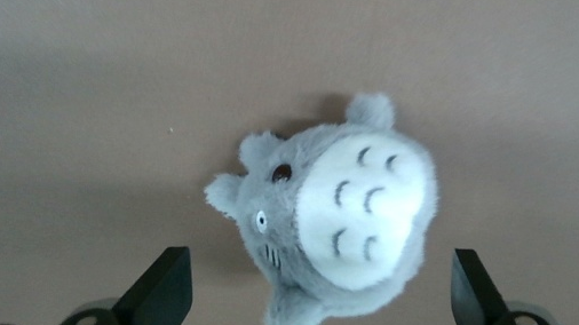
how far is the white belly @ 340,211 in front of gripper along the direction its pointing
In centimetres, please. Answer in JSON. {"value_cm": 1.2}
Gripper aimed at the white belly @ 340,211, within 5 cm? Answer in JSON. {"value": true}
